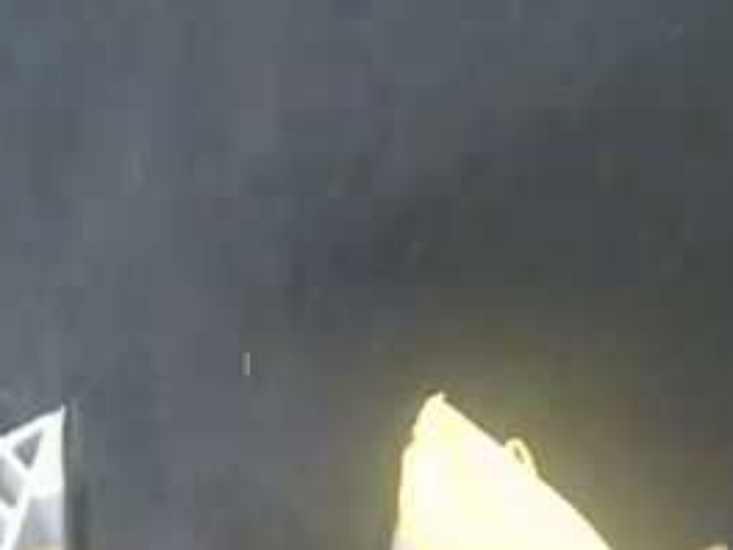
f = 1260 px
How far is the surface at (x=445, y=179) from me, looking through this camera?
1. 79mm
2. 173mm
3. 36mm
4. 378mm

2.

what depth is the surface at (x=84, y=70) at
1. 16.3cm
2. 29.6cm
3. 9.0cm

1.

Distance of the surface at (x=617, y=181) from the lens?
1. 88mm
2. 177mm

2.

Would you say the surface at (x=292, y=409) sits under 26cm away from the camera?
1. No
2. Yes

2.

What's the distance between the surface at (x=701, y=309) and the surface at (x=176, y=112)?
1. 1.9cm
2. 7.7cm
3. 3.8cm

2.

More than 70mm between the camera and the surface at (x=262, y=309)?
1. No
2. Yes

2.

